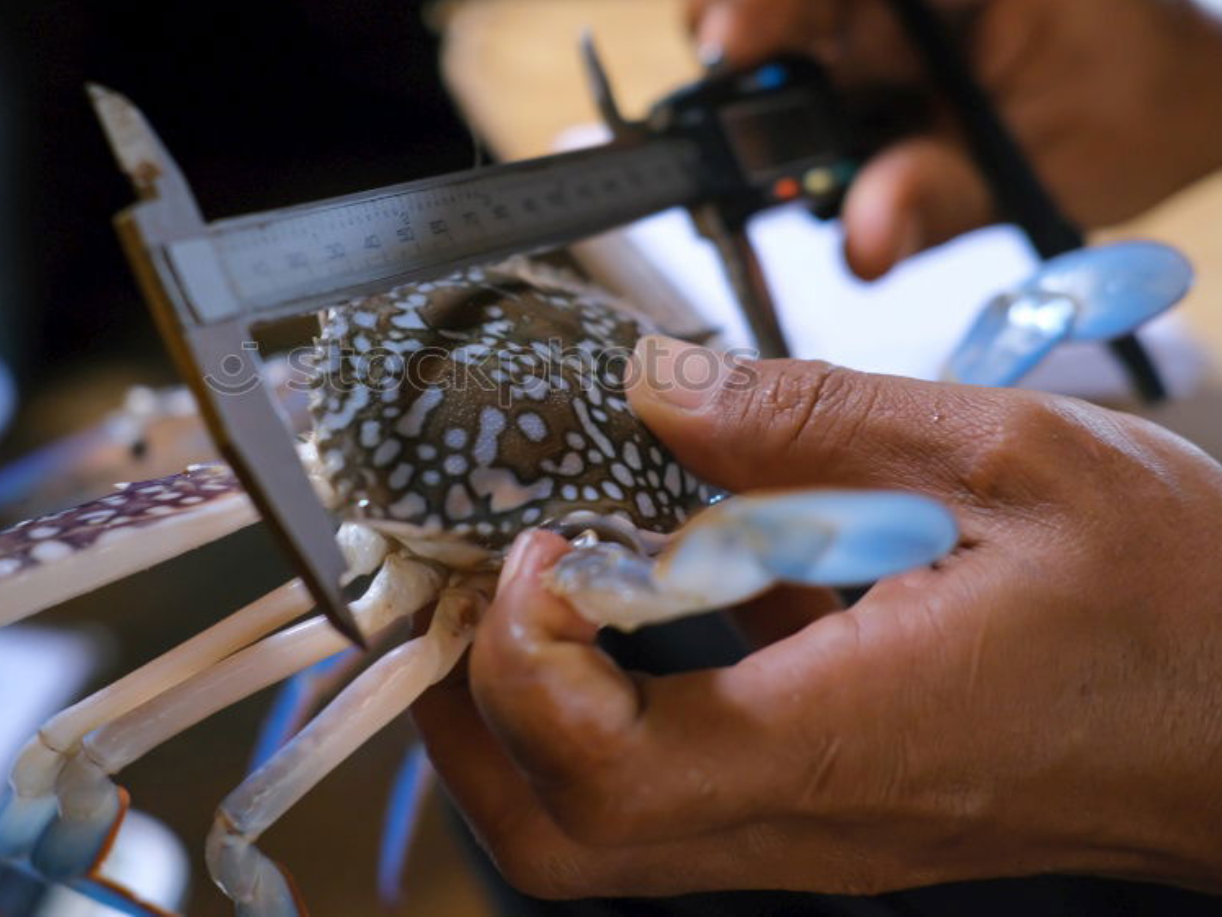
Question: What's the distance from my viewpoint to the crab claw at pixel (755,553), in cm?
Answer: 24.3

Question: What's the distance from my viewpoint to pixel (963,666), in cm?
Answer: 27.1

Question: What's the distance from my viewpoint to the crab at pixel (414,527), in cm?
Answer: 29.6

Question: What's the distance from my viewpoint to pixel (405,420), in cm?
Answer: 29.9

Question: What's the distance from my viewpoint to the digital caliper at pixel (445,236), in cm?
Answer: 28.4

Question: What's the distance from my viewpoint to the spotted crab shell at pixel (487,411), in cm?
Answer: 30.4

